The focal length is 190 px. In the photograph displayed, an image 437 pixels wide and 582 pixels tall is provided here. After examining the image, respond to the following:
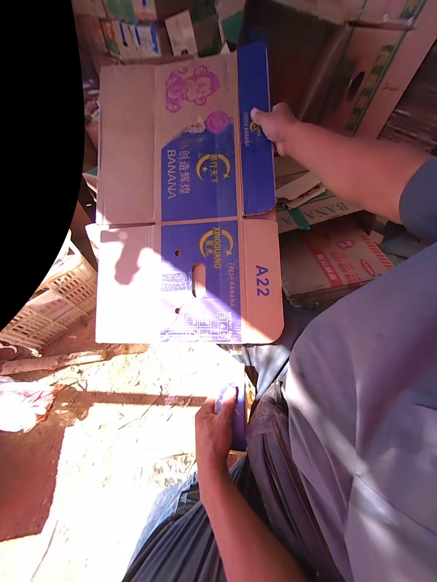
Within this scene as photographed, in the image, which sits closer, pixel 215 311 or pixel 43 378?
pixel 215 311

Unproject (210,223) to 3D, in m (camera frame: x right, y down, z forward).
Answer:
(-0.018, -0.153, 0.428)

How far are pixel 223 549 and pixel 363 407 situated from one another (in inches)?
9.99

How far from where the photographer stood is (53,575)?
21.42 inches

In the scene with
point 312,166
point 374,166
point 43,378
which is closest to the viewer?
point 374,166

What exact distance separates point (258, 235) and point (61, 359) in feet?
3.033

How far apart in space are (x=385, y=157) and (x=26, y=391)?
4.122 ft

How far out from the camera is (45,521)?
23.23 inches

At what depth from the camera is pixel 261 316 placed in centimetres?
39.4

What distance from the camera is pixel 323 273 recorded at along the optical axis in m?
0.668

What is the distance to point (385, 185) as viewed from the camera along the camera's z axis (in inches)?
12.23

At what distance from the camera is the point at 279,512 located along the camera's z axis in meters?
0.251

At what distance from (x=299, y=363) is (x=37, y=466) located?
37.79 inches

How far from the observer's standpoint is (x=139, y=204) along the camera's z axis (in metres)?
0.452

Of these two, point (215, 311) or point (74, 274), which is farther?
point (74, 274)

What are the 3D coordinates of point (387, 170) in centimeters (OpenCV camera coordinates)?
(27.1, -19.4, 30.5)

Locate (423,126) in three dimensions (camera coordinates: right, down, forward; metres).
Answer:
(0.912, -0.729, 0.845)

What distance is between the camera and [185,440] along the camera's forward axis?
69.5 cm

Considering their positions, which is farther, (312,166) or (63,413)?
(63,413)

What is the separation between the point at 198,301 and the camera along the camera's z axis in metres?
0.415

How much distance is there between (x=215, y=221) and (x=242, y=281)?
0.494ft

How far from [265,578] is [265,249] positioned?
1.493ft

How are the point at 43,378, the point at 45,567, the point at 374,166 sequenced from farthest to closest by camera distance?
the point at 43,378
the point at 45,567
the point at 374,166
